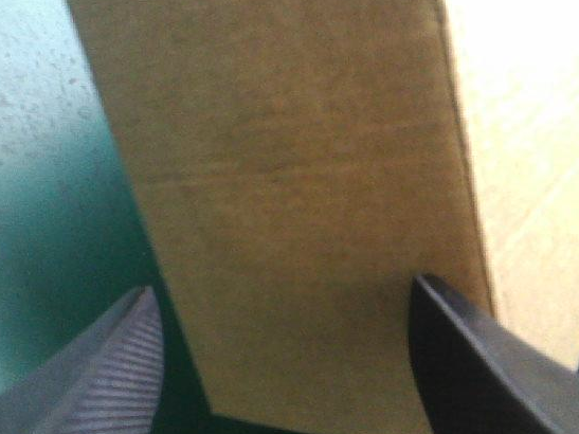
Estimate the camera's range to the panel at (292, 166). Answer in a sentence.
Relative to the camera, the panel at (292, 166) sits at a depth of 12.7 cm.
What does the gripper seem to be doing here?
Reaching for or handling a brown, cardboard-like object
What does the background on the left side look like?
A blurry, speckled teal surface
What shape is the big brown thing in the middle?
Flat and roughly rectangular
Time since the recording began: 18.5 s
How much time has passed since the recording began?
18.5 seconds have passed since the recording began.
